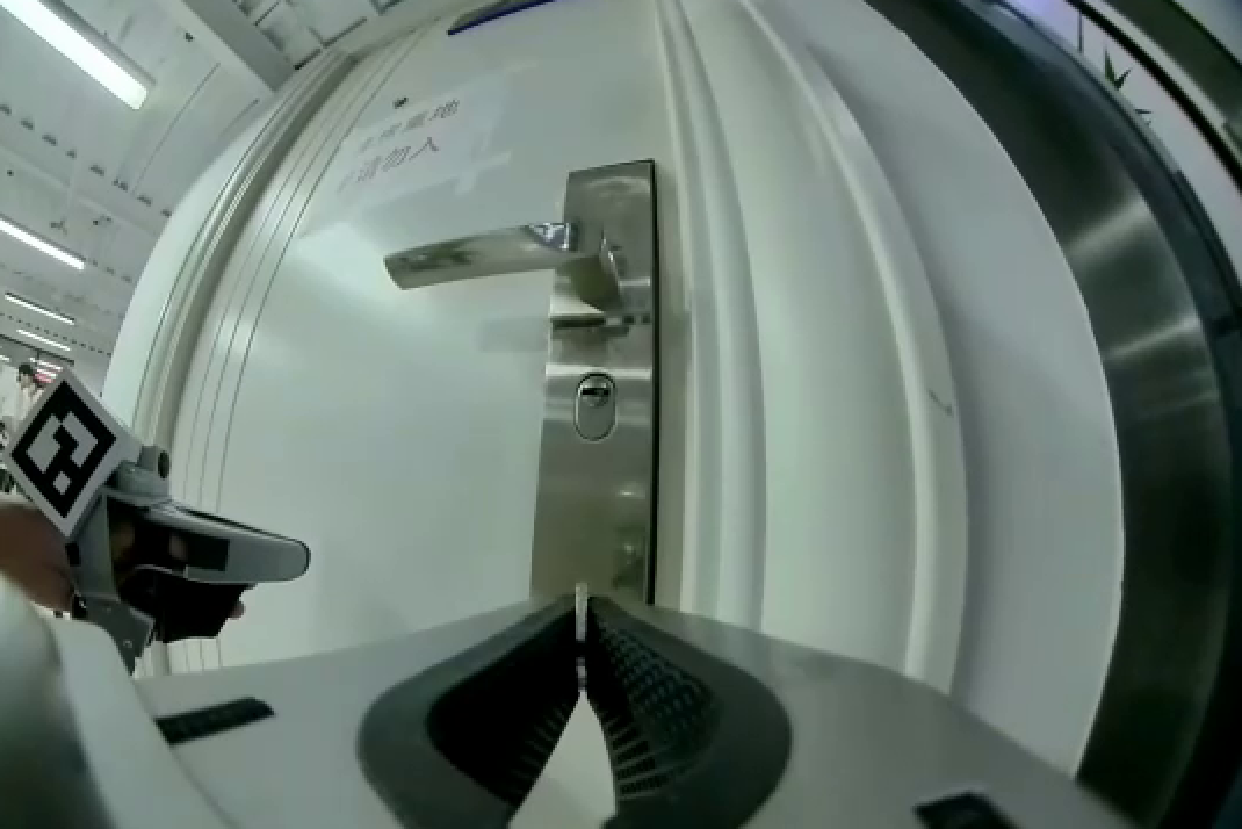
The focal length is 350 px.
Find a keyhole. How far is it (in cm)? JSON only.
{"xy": [595, 402], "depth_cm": 19.1}
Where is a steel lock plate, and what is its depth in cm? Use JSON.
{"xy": [604, 477], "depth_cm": 18.2}
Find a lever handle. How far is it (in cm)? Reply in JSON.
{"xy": [490, 258], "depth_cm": 16.4}
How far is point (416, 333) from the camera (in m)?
0.252
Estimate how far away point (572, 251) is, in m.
0.158
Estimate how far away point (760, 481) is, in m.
0.147
